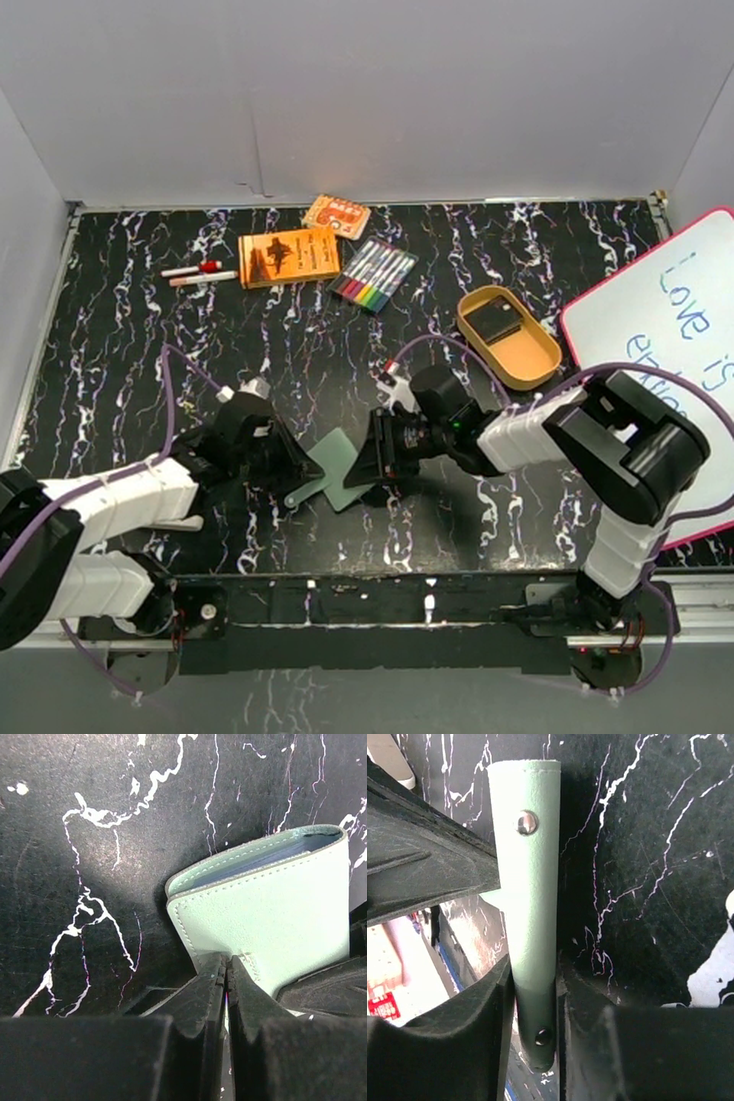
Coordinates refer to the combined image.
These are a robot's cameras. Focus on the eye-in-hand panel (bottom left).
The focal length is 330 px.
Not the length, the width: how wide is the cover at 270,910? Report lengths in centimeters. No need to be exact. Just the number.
7
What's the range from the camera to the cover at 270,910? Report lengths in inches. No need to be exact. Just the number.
5
